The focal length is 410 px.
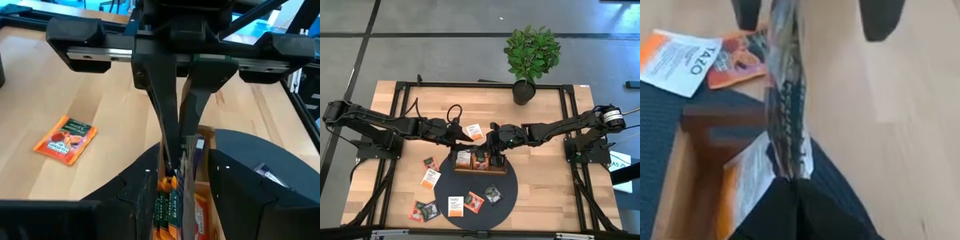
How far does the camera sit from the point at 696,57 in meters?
0.36

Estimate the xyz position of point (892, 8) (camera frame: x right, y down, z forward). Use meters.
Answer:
(0.021, -0.026, 0.099)

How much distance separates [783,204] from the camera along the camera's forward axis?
8.8 centimetres

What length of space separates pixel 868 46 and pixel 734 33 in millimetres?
127

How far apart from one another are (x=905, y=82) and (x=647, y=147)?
8.63 inches

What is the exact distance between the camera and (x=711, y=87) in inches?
13.54

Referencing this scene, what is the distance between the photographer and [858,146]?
31.4 centimetres

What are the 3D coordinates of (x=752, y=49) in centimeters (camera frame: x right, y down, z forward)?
(-4.5, -6.4, 37.4)

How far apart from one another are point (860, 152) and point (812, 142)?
36 millimetres

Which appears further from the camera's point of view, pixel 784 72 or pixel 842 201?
pixel 842 201

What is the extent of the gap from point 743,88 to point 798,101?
9.44 inches

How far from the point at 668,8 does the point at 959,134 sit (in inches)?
12.05

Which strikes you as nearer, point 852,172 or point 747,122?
point 747,122

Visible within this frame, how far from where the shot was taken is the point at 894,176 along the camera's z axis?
0.977 feet

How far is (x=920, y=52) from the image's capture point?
14.94 inches

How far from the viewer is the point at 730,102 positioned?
337 millimetres

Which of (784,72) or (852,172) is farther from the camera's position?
(852,172)

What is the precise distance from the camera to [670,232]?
0.22 metres

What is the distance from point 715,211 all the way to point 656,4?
26.8 centimetres

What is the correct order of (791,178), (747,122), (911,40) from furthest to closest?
(911,40) > (747,122) > (791,178)

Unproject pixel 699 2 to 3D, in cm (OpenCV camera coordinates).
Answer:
(-10.8, -12.5, 42.8)

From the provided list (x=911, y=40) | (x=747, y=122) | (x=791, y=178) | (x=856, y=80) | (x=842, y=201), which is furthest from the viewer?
(x=911, y=40)

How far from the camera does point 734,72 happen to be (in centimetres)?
35.6
